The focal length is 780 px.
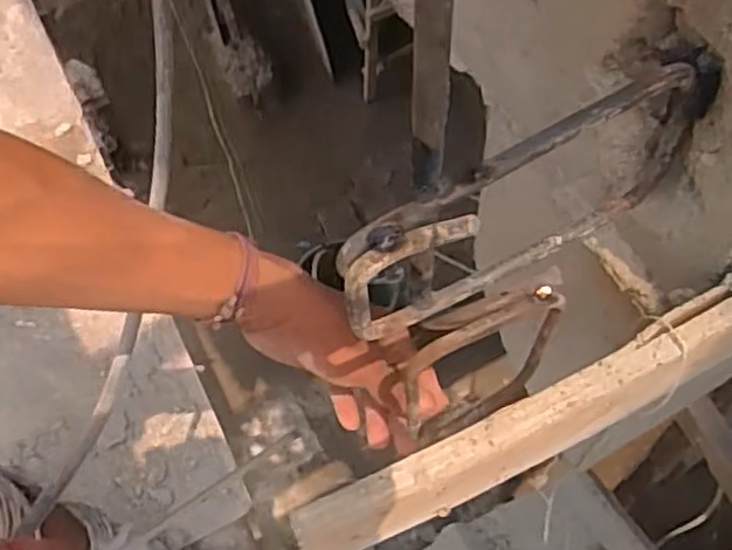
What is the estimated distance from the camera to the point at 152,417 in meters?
1.161

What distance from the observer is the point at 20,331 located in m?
1.245

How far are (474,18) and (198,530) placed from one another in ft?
2.956

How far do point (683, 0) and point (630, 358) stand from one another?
12.6 cm

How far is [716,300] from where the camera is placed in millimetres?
300

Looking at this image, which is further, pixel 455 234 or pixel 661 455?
pixel 661 455

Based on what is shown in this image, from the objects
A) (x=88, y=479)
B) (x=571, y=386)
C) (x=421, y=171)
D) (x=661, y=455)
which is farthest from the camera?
(x=661, y=455)

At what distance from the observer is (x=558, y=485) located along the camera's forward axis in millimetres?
1419

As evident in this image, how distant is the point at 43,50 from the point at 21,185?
1.431 meters

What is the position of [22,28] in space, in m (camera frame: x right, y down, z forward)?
(-0.703, -0.504, 1.592)

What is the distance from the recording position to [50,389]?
1.193m

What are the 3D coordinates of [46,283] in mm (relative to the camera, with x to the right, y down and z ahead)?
(-146, 4, 355)

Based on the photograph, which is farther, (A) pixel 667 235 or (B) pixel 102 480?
(B) pixel 102 480

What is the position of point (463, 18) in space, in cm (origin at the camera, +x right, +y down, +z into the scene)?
(4.8, -12.7, 38.5)

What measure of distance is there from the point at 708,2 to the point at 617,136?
98 mm

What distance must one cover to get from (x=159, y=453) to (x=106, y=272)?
2.707 ft

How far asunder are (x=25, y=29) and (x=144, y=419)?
0.917m

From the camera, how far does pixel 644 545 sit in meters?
1.333

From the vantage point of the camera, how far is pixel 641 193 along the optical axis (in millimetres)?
337

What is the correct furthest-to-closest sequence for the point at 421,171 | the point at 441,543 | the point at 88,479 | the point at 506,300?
the point at 441,543, the point at 88,479, the point at 506,300, the point at 421,171

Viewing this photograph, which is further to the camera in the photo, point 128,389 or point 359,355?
point 128,389

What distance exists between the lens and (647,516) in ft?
6.253

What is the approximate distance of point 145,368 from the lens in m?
1.206
